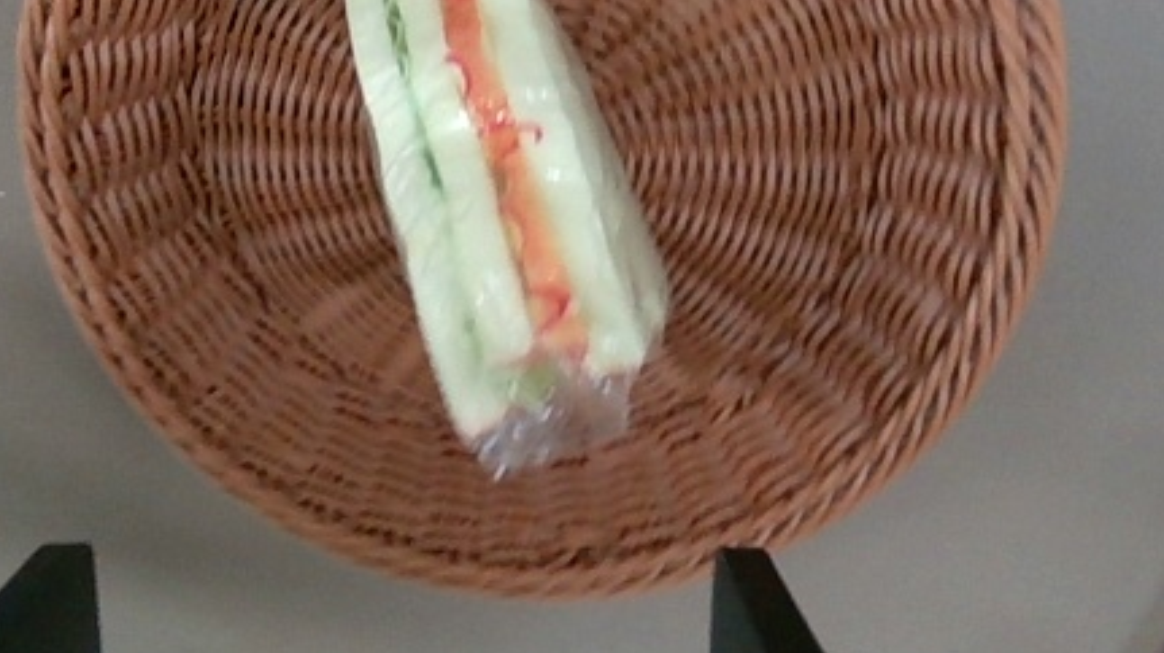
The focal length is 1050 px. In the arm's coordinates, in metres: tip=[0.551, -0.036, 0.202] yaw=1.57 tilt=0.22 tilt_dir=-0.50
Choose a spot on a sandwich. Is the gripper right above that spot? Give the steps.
Sandwich: pixel (498, 195)
Going straight down, the gripper lands at: (469, 340)
Error right in the picture ≈ 0.005 m
Error up in the picture ≈ 0.028 m
Picture right, in the arm's axes = (cos(yaw), sin(yaw)) = (cos(1.57), sin(1.57)) = (0.001, 1.000)
Picture up, in the arm's axes = (-sin(yaw), cos(yaw)) = (-1.000, 0.001)
Move = error right × picture right + error up × picture up = 0.005 × (0.001, 1.000) + 0.028 × (-1.000, 0.001) = (-0.028, 0.005) m
New position = tip + move = (0.551, -0.036) + (-0.028, 0.005) = (0.523, -0.031) m
Length of the move = √((-0.028)² + 0.005²) = 0.028 m
Lined up (within 0.02 m)? 0.028 ≥ 0.02, so no
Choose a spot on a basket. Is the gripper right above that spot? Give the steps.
Basket: pixel (889, 106)
Going straight down, the gripper lands at: (469, 340)
Error right in the picture ≈ 0.116 m
Error up in the picture ≈ 0.029 m
Picture right, in the arm's axes = (cos(yaw), sin(yaw)) = (cos(1.57), sin(1.57)) = (0.001, 1.000)
Picture up, in the arm's axes = (-sin(yaw), cos(yaw)) = (-1.000, 0.001)
Move = error right × picture right + error up × picture up = 0.116 × (0.001, 1.000) + 0.029 × (-1.000, 0.001) = (-0.029, 0.116) m
New position = tip + move = (0.551, -0.036) + (-0.029, 0.116) = (0.522, 0.080) m
Length of the move = √((-0.029)² + 0.116²) = 0.120 m
Lined up (within 0.02 m)? 0.120 ≥ 0.02, so no
